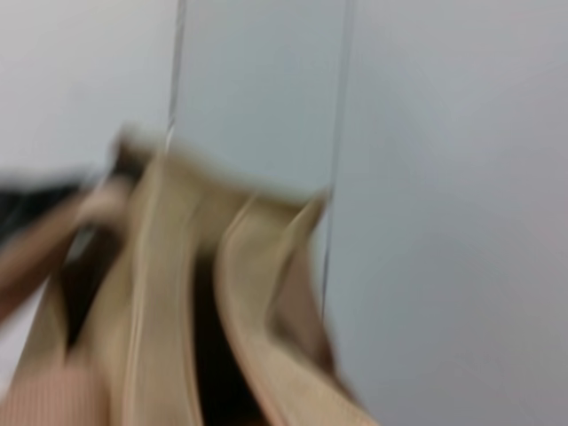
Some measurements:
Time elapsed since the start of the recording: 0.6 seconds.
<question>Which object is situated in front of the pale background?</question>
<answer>A brown, paper-like bag is in front of the pale background.</answer>
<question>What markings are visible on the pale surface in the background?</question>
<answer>Thin, dark, roughly vertical lines run along the surface.</answer>
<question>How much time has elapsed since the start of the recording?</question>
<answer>0.6 seconds.</answer>
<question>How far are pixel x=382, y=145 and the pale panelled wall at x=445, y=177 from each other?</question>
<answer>10.2 cm.</answer>
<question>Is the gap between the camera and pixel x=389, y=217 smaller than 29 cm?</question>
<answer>No.</answer>
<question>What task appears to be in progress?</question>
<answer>Handling or opening a paper bag.</answer>
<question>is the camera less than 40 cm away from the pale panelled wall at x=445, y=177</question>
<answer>No.</answer>
